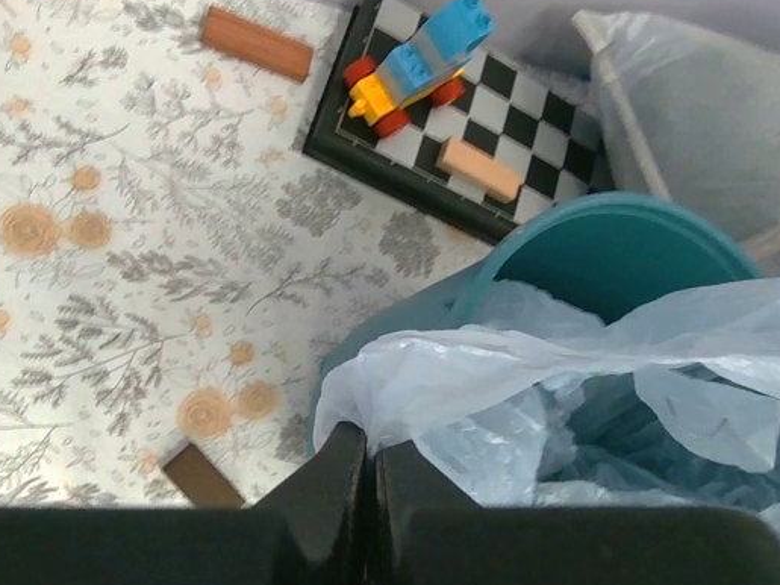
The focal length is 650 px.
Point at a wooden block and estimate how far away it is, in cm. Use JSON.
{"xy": [235, 35], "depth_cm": 52.7}
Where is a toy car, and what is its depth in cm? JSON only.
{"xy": [418, 73], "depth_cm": 48.6}
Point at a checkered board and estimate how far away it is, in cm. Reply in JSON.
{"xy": [511, 118], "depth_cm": 60.0}
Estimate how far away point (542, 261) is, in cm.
36.5
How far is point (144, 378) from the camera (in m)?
0.480
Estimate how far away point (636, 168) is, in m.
0.551
